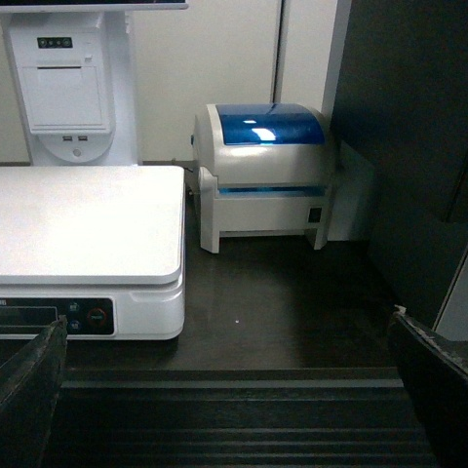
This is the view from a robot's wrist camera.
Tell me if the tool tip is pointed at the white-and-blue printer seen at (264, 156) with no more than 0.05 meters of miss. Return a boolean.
False
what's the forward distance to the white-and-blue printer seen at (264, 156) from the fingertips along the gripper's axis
Around 0.390 meters forward.
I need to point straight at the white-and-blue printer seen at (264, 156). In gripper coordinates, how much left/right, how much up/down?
The gripper should go 0.081 meters right and 0.079 meters down.
